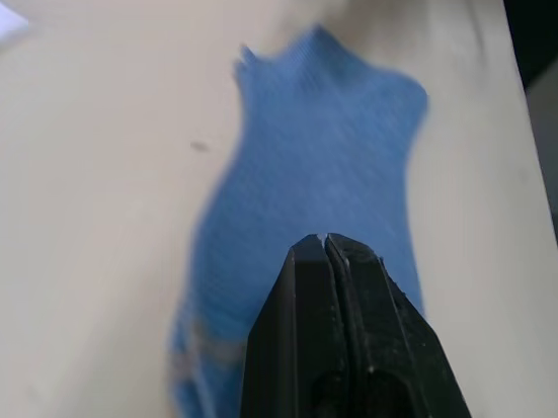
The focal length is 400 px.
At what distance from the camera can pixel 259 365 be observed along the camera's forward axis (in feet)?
0.201

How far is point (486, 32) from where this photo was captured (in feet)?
0.914

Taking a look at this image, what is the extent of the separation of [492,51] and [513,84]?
0.119ft

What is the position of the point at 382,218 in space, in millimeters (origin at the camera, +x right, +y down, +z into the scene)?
(41, 4, 159)

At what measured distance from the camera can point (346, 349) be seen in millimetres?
62

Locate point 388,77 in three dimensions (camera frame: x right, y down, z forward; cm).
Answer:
(6.2, -7.5, 22.5)

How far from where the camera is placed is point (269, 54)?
0.764ft

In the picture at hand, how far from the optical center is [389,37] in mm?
262

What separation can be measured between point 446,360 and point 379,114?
0.163 meters

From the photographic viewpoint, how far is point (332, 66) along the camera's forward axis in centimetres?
22.9

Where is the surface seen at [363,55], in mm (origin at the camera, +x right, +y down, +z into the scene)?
(52, -95, 245)

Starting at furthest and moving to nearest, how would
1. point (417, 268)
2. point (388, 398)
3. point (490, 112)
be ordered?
1. point (490, 112)
2. point (417, 268)
3. point (388, 398)

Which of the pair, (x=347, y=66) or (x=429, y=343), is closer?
(x=429, y=343)

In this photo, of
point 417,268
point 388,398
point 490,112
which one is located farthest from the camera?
point 490,112

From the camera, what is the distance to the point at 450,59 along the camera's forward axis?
253 millimetres

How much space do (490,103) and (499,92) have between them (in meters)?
0.015

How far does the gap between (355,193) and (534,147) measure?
0.384 feet

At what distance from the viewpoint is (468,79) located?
0.789 feet

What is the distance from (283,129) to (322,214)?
54 millimetres

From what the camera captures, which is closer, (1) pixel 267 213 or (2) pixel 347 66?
(1) pixel 267 213

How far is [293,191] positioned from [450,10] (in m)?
0.232

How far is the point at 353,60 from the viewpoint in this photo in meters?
0.234

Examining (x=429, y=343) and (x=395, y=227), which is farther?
(x=395, y=227)
